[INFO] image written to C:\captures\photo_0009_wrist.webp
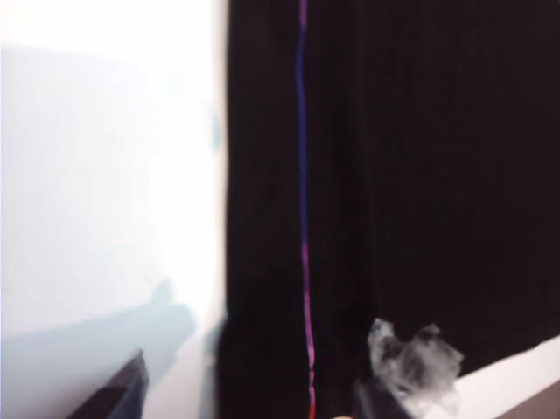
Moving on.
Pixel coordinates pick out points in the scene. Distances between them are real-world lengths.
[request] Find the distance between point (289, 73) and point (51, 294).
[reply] about 3.9 inches
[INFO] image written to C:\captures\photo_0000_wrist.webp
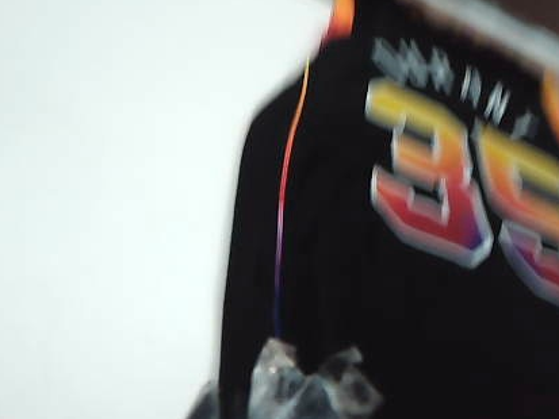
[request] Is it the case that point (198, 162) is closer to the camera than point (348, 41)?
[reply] yes
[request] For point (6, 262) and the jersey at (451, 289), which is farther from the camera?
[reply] the jersey at (451, 289)
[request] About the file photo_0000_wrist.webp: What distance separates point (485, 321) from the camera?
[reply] about 15.1 inches
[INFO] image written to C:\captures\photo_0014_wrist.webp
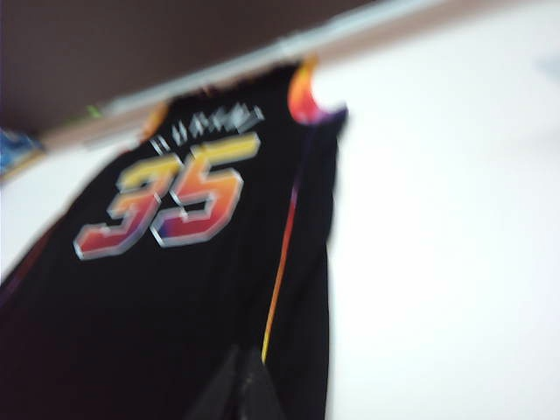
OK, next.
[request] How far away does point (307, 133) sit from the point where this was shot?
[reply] about 18.9 inches
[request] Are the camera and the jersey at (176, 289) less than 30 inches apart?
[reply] yes
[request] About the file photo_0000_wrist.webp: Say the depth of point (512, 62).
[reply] about 27.4 inches
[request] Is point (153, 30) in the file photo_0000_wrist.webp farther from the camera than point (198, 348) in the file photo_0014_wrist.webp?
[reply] yes
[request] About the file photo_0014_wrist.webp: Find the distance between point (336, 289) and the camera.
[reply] about 12.0 inches
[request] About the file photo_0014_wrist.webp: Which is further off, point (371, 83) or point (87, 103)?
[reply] point (87, 103)
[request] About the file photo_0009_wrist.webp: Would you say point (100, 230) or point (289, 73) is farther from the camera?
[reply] point (289, 73)
